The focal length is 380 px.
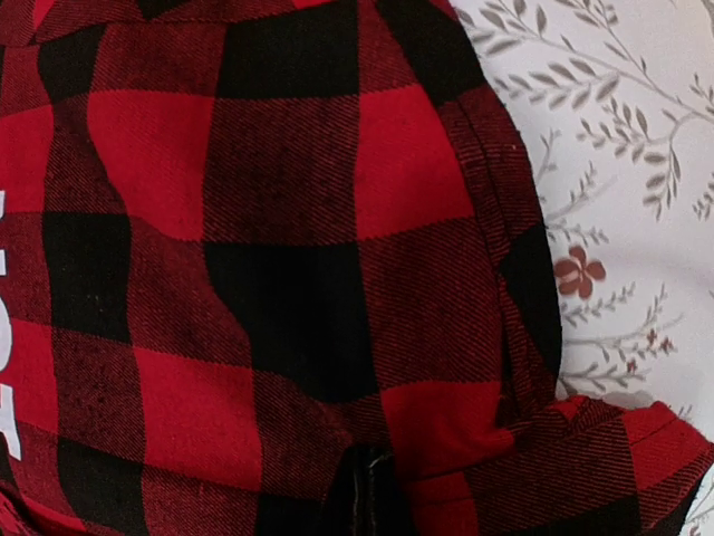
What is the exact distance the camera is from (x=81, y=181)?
0.094 m

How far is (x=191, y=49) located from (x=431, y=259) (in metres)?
0.088

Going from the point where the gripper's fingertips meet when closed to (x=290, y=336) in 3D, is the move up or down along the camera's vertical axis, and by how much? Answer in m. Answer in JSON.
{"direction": "up", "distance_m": 0.035}

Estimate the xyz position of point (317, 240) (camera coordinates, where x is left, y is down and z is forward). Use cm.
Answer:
(1.0, -0.6, 8.9)

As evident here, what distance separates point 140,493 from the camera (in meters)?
0.090

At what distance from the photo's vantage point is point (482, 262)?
84mm

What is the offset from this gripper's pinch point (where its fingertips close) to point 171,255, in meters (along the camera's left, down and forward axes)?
(0.052, -0.055, 0.000)

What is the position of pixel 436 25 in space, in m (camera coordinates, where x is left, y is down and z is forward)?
(-0.020, -0.062, 0.084)

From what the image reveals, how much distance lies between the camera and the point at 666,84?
0.080 m

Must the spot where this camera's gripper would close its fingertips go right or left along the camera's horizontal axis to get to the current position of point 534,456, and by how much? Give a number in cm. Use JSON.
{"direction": "right", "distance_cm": 4.2}

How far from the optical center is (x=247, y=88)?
3.52 inches

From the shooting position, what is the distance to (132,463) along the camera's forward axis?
3.58 inches

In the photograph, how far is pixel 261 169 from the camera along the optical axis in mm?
90

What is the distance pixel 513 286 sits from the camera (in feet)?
0.276

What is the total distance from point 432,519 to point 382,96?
0.348ft

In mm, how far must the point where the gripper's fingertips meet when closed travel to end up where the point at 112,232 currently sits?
95

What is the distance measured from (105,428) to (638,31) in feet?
0.675

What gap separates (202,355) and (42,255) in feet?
0.220

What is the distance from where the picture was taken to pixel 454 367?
0.083 metres

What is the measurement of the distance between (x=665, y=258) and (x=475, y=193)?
6.1 cm

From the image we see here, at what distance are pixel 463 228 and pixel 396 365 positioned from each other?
0.035 meters

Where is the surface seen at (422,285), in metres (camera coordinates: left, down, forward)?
(-0.014, 0.004, 0.085)
